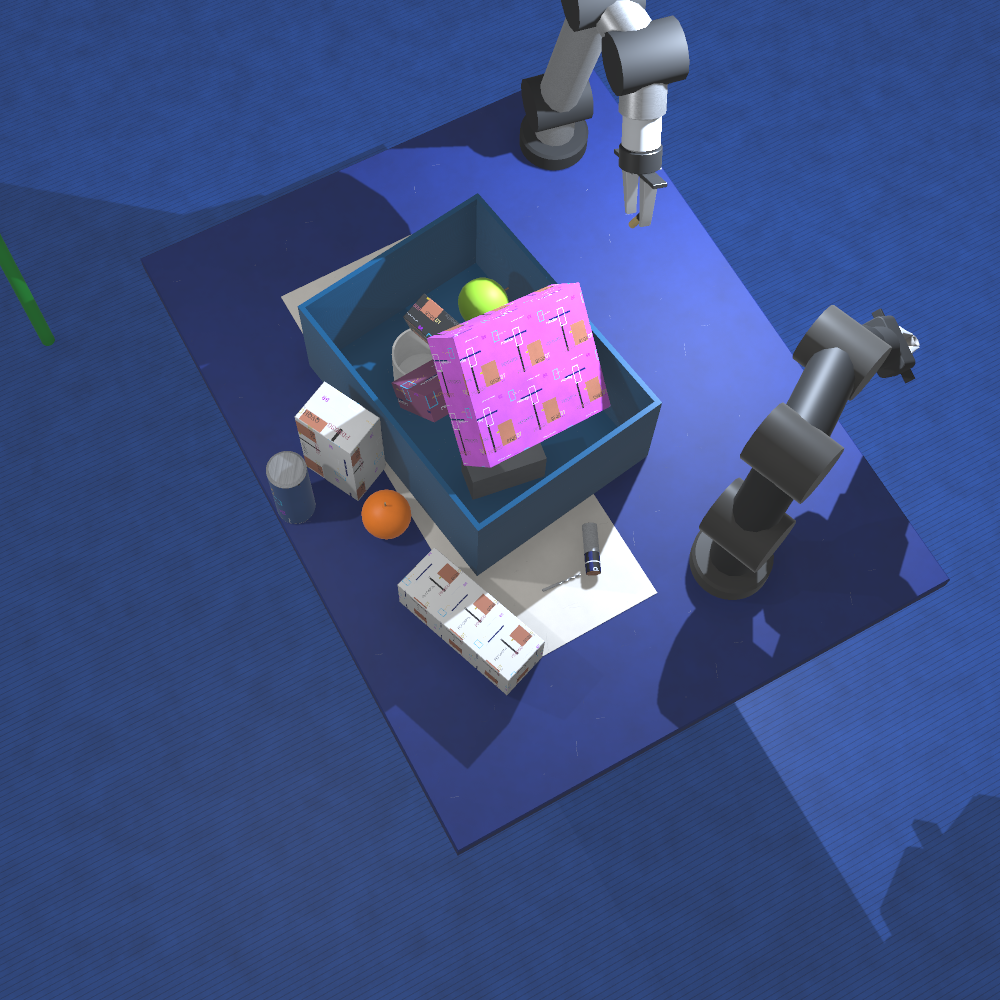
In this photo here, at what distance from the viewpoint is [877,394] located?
321.1 centimetres

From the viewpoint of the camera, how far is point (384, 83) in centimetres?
348.6

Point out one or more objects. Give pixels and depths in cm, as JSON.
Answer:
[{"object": "can", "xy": [291, 487], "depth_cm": 196.1}]

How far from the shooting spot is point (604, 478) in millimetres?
2081

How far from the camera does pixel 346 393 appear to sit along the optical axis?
81.71 inches

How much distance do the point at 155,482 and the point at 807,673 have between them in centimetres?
136.7

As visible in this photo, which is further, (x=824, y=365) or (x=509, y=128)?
(x=509, y=128)

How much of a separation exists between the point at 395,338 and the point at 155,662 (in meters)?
1.076

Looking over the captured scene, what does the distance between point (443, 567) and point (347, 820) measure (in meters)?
1.023

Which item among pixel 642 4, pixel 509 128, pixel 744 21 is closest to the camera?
pixel 642 4

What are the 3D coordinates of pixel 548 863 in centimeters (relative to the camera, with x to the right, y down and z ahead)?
(9.0, 67.8, 282.4)

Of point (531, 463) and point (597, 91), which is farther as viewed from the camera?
point (597, 91)

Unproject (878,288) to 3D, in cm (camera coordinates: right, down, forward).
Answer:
(82.7, -46.2, 330.9)

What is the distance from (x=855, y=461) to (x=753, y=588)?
261 mm

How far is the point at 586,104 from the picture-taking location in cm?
220.2

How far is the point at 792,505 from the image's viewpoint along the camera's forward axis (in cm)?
210.8

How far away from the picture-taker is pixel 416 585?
1.976 meters

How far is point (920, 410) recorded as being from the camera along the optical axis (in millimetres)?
3199
